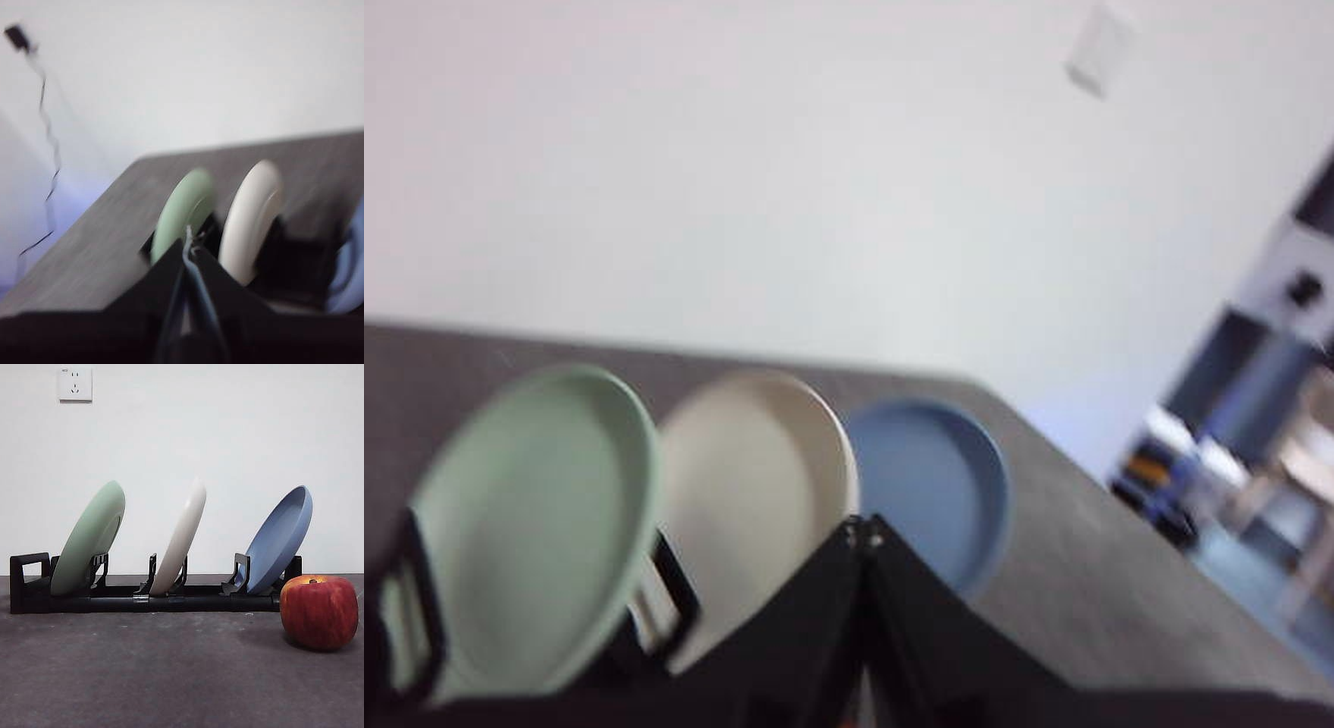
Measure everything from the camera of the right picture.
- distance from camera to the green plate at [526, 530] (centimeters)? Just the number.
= 46.0
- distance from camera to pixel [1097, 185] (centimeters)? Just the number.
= 114.8
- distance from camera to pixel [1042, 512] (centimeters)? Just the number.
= 93.1
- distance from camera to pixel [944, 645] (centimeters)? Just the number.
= 8.7
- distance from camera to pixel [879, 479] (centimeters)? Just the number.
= 63.6
